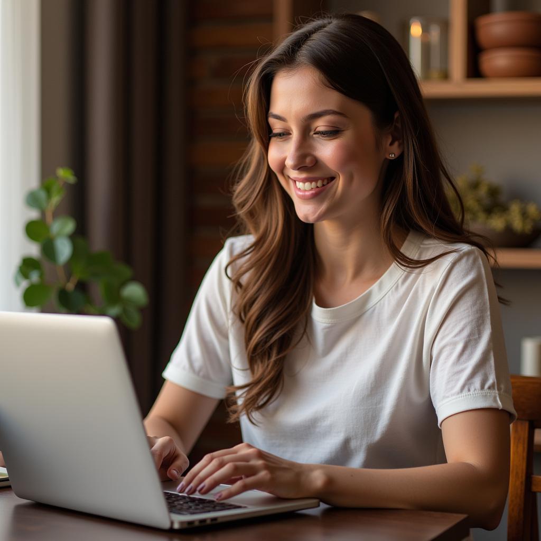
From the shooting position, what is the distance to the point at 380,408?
147 cm

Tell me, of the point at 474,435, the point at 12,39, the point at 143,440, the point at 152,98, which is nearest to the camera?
the point at 143,440

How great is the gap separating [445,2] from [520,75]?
534 mm

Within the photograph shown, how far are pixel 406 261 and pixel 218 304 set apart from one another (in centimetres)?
41

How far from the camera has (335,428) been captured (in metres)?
1.49

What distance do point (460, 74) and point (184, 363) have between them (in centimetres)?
152

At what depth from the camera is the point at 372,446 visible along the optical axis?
1475mm

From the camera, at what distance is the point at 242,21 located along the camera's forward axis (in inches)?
127

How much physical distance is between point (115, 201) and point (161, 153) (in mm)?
457

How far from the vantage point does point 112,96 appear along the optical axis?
2.72m

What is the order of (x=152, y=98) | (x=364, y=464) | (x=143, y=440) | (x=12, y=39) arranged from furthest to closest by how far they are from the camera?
(x=152, y=98)
(x=12, y=39)
(x=364, y=464)
(x=143, y=440)

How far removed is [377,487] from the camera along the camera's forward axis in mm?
1091

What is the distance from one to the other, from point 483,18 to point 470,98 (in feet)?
0.82

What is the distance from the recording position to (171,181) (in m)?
3.12

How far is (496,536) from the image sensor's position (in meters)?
1.85

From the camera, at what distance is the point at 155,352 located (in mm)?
3172

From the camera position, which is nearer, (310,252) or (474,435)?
(474,435)

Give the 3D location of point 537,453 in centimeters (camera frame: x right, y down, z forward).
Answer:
(80, 55, 249)

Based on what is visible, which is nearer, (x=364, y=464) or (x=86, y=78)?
(x=364, y=464)

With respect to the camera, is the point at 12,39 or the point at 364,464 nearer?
the point at 364,464

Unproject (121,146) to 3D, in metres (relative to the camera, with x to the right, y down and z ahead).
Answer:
(-0.50, -0.42, 2.77)

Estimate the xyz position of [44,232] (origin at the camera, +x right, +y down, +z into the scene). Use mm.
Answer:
(-641, -107, 2355)

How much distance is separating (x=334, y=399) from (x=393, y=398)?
11 cm
